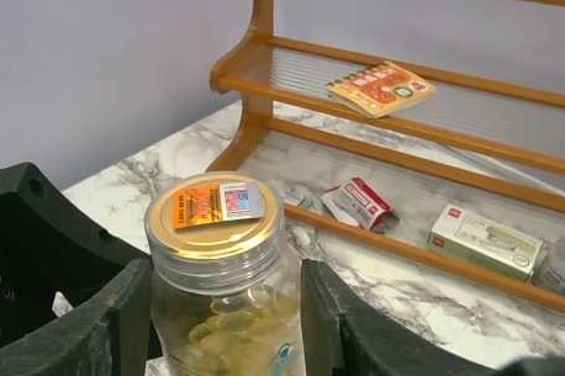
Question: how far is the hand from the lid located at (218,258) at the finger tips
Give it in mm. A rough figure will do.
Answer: 23 millimeters, roughly.

